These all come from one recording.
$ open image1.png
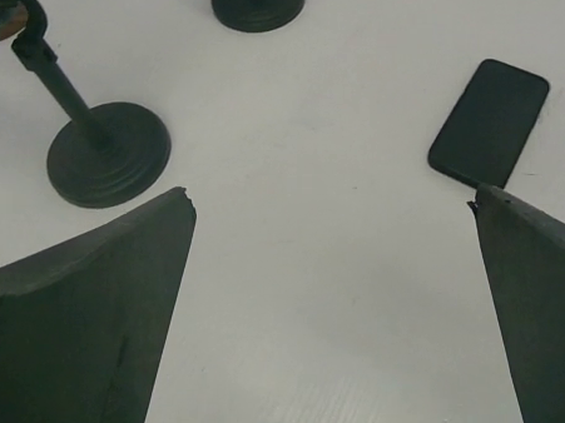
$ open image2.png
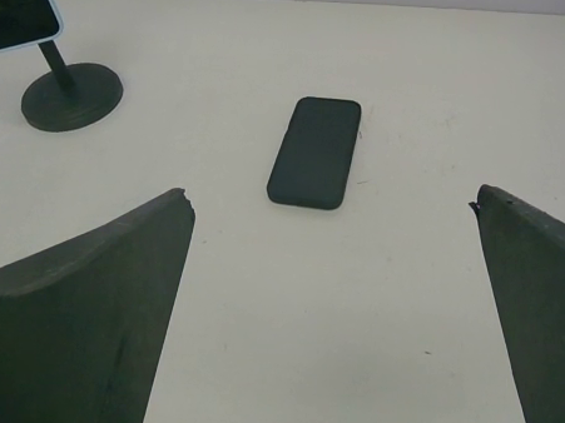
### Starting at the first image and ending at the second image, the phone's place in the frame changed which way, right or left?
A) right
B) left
B

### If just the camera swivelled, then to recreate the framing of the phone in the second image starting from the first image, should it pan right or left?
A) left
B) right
B

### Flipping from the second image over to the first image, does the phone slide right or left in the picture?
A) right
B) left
A

